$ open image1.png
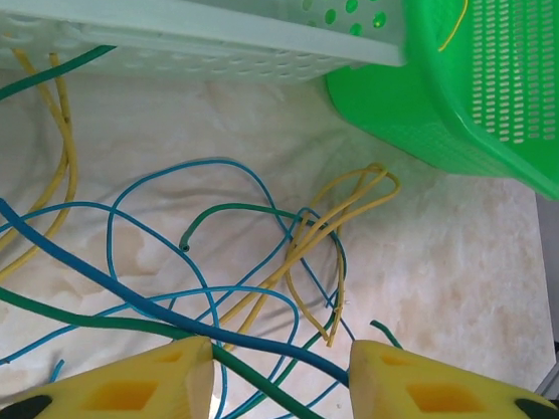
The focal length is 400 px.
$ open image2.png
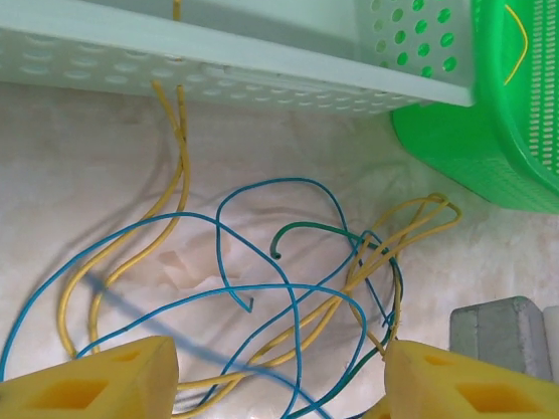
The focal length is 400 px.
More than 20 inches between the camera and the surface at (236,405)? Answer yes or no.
no
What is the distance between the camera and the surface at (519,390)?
The estimated depth of the surface at (519,390) from the camera is 2.7 inches.
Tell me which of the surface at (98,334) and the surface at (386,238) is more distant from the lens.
In this photo, of the surface at (98,334) and the surface at (386,238), the more distant one is the surface at (386,238).
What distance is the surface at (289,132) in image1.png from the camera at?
Relative to the camera, the surface at (289,132) in image1.png sits at a depth of 10.1 inches.
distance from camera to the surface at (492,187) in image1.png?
As far as I can tell, the surface at (492,187) in image1.png is 18.1 inches from the camera.
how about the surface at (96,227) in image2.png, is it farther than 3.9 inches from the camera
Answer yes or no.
yes
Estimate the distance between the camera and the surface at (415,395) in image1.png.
Seen from the camera, the surface at (415,395) in image1.png lies at a depth of 2.8 inches.
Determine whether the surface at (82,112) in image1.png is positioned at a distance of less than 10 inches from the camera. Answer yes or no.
yes
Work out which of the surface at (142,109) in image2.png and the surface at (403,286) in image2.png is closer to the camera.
Of the surface at (142,109) in image2.png and the surface at (403,286) in image2.png, nearest the camera position is the surface at (142,109) in image2.png.
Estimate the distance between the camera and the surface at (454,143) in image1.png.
The surface at (454,143) in image1.png sits 10.1 inches from the camera.
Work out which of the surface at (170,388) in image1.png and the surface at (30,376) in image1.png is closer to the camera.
In the comparison between the surface at (170,388) in image1.png and the surface at (30,376) in image1.png, the closer to the camera is the surface at (170,388) in image1.png.
